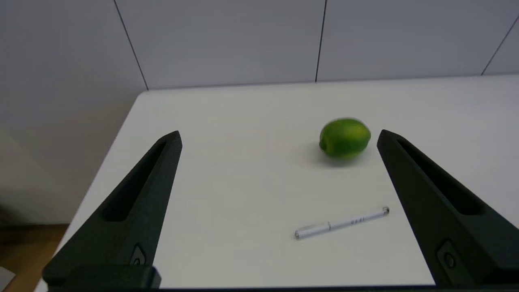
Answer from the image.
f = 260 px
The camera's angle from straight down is 46°.
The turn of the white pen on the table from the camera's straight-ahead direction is 78°.
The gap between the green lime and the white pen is 87 mm.
